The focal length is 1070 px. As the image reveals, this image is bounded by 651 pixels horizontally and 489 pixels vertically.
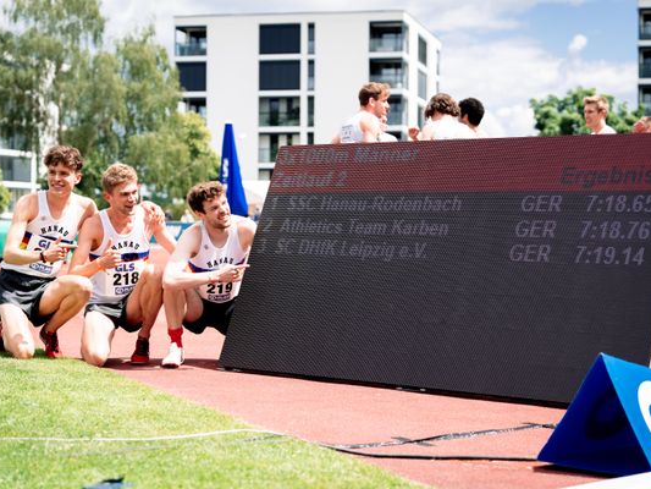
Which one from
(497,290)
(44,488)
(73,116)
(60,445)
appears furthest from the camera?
(73,116)

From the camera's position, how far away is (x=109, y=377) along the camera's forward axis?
724 centimetres

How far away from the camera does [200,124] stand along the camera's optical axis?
242ft

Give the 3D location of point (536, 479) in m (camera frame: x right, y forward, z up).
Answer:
(0.93, 4.73, -1.04)

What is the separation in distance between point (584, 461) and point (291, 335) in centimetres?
332

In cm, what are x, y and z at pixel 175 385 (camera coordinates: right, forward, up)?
(-102, 726, -95)

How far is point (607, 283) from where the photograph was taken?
6.58 m

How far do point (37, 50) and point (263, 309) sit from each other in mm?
40871

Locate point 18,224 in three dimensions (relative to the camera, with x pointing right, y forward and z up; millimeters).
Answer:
(-2317, 8113, 152)

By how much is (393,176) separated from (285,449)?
10.8 ft

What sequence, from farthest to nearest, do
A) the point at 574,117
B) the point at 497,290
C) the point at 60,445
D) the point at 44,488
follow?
1. the point at 574,117
2. the point at 497,290
3. the point at 60,445
4. the point at 44,488

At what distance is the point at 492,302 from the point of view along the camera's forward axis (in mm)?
6998

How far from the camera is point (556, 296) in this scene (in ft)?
22.2

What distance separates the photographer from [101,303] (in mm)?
8441

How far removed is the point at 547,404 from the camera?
261 inches

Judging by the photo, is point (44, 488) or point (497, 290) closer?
point (44, 488)

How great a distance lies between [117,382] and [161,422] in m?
1.59

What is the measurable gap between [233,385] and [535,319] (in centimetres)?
209

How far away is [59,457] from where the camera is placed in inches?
182

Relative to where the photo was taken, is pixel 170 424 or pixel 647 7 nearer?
pixel 170 424

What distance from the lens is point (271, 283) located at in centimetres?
810

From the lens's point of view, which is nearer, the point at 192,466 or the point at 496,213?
the point at 192,466

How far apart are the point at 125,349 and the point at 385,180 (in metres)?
3.30
